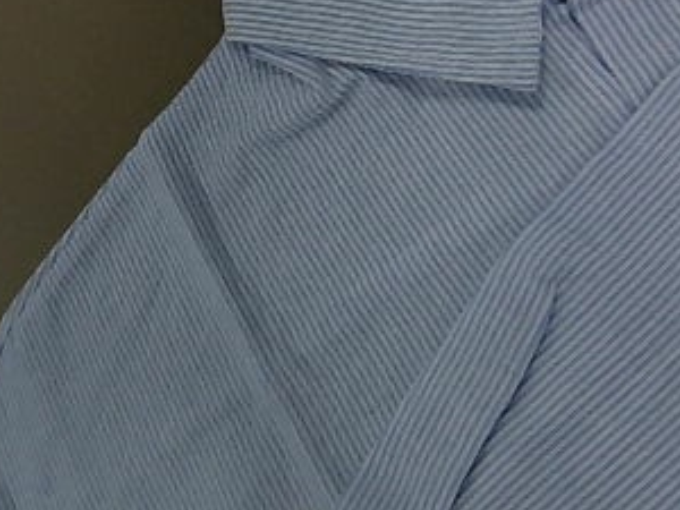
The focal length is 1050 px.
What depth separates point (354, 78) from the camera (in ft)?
1.096

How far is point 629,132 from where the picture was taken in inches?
11.84

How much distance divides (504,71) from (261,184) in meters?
0.087

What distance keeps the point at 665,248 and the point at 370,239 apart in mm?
87

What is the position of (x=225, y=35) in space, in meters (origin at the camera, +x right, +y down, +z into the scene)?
(-0.039, -0.074, 0.350)

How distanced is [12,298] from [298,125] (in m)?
0.128

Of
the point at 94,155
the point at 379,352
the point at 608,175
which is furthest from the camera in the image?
the point at 94,155

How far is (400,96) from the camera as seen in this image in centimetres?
33.1

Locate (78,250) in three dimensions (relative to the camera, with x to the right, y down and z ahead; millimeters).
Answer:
(-94, -2, 370)

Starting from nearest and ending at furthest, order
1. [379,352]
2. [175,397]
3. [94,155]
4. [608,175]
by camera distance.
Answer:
[608,175] → [379,352] → [175,397] → [94,155]

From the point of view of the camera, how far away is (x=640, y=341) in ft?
0.957

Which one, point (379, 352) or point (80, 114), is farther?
point (80, 114)

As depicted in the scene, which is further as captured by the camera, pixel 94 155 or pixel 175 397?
pixel 94 155

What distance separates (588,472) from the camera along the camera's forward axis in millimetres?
291

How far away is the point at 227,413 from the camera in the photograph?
13.37 inches

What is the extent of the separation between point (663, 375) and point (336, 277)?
0.329 ft

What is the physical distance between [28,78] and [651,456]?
0.256 metres

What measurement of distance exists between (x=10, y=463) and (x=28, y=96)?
13.7 cm

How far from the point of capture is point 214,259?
34.6cm

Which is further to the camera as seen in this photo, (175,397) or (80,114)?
(80,114)

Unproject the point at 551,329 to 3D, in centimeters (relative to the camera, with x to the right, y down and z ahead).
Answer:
(6.0, 2.1, 30.3)

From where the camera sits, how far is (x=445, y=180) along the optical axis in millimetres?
322

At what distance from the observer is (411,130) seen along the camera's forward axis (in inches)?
12.98
